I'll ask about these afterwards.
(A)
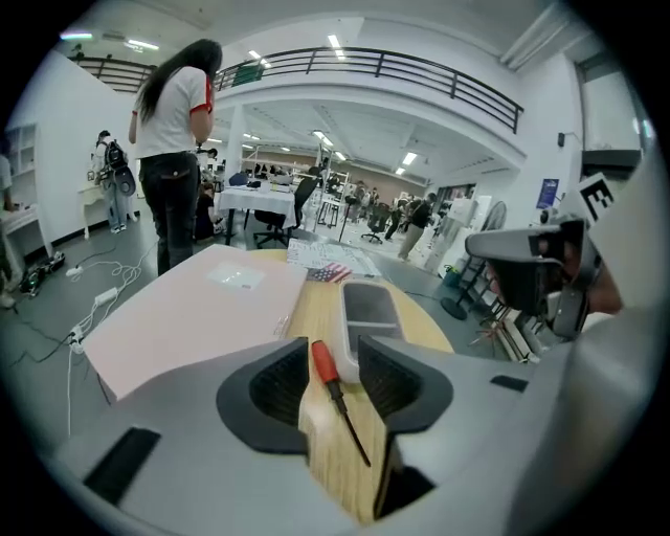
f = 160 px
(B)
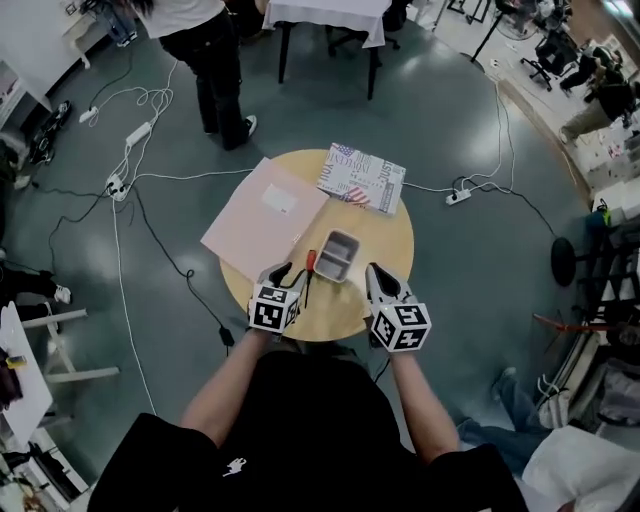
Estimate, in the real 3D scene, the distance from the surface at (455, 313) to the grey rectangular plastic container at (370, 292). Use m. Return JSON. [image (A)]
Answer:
{"estimate_m": 2.01}
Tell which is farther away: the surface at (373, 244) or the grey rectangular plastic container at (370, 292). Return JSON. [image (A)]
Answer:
{"estimate": "surface at (373, 244)"}
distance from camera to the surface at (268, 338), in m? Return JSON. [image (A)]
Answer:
{"estimate_m": 0.18}
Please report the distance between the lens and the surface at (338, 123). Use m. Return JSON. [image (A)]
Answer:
{"estimate_m": 3.08}
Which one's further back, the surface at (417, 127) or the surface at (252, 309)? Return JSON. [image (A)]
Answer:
{"estimate": "surface at (417, 127)"}
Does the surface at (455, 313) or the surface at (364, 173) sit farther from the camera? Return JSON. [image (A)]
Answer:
{"estimate": "surface at (364, 173)"}
